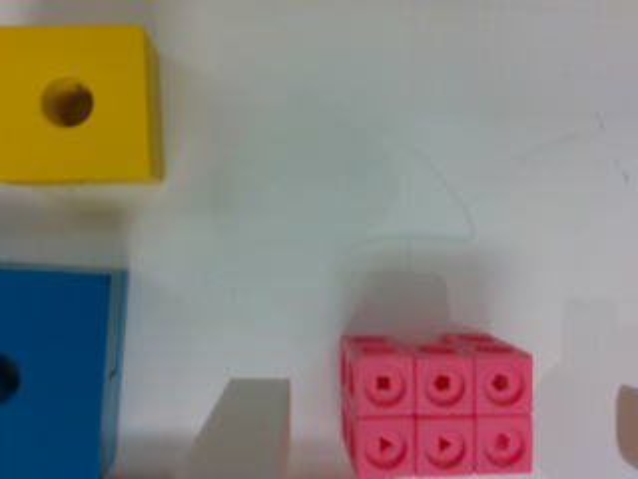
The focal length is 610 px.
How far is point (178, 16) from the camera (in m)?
0.231
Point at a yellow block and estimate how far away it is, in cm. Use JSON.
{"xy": [80, 122], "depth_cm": 21.9}
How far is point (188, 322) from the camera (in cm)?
23.1
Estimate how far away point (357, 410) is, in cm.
20.0
